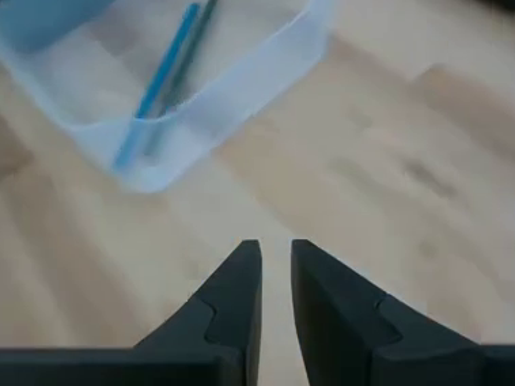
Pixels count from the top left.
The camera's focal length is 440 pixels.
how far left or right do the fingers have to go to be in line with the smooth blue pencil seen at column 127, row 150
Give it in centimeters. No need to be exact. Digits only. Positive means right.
-7

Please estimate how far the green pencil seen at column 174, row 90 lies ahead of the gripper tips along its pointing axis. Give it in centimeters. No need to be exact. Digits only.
22

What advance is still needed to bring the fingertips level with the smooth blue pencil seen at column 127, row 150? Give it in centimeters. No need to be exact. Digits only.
14

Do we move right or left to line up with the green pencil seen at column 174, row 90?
left

